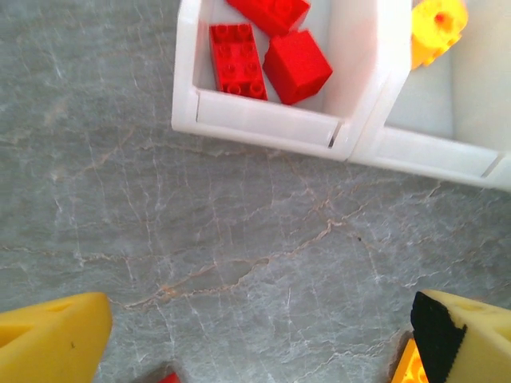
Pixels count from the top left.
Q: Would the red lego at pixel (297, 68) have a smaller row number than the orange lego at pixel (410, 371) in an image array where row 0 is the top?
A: Yes.
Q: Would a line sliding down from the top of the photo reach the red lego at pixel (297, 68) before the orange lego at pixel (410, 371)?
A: Yes.
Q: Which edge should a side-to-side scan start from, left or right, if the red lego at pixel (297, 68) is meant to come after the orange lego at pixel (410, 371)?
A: Right.
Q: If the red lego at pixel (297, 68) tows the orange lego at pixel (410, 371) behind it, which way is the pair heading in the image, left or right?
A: Left.
